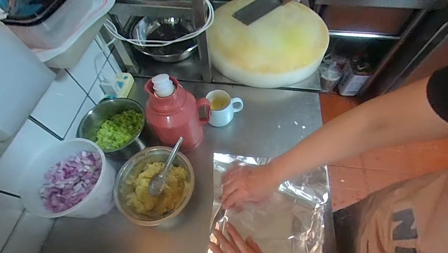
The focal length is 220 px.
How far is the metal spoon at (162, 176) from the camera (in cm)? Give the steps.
Edges: (179, 137), (153, 195)
True span parallel to the image plane ≈ 17.1 cm
Span in the image = √((179 − 153)² + (195 − 137)²) = 64 px
Depth = focal length × true span ÷ span in the image = 220 × 17.1 ÷ 64 = 58.8 cm
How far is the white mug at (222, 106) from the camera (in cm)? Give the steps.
Edges: (210, 106), (243, 106)
True span parallel to the image plane ≈ 10.2 cm
Span in the image = 243 − 210 = 33 px
Depth = focal length × true span ÷ span in the image = 220 × 10.2 ÷ 33 = 68.0 cm
